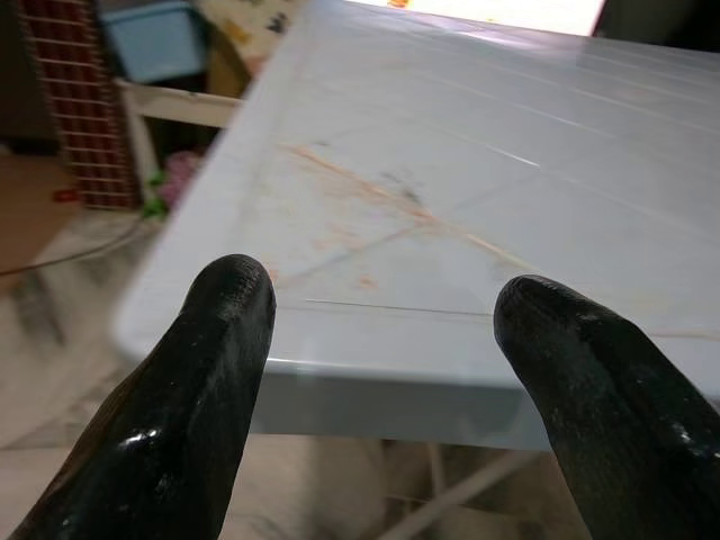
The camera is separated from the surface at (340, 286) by 7.8 inches.
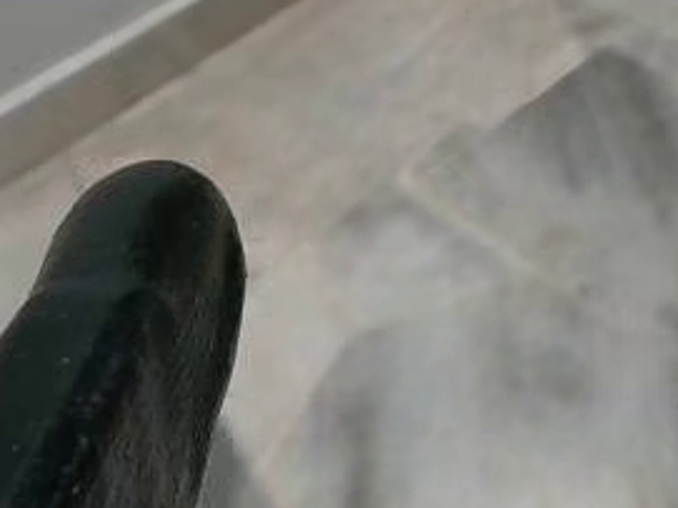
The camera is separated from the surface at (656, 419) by 34.6 inches.
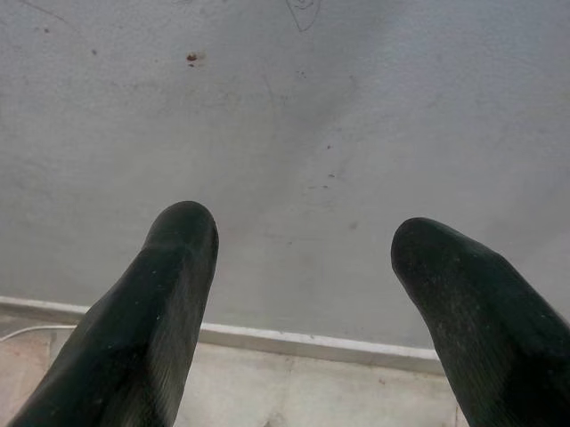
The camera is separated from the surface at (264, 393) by 30.0 inches.
